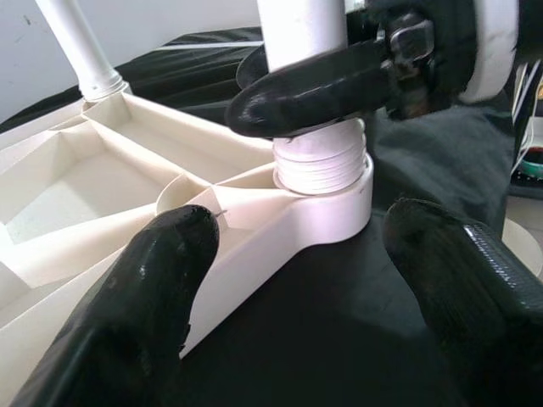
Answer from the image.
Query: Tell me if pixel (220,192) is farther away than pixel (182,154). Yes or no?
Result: no
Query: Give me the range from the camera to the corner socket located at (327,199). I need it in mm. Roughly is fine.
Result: 194 millimetres
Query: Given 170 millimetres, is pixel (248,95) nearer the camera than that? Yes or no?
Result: yes
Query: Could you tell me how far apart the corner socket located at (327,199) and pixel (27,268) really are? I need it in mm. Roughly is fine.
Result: 186 millimetres
